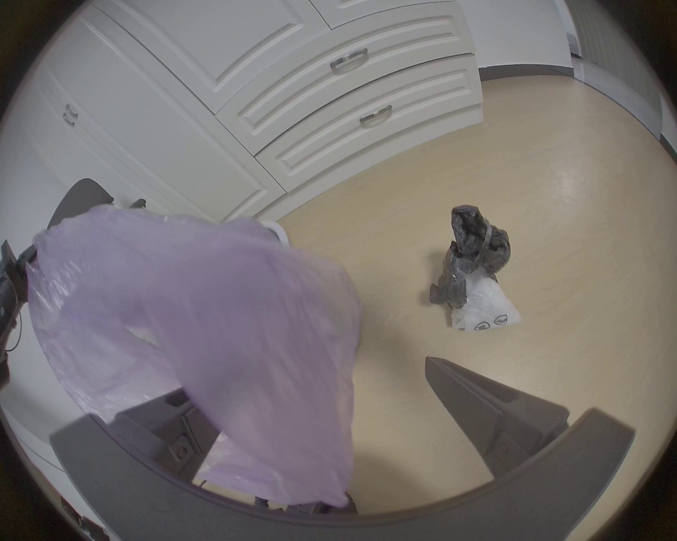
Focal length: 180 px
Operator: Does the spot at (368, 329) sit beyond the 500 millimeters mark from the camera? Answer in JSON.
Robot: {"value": false}
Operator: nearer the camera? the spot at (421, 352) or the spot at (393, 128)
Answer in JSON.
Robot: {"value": "spot at (421, 352)"}
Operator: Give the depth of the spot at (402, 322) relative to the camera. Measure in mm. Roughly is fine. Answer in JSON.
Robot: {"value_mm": 318}
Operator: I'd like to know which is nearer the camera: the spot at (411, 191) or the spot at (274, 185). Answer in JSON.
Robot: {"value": "spot at (411, 191)"}
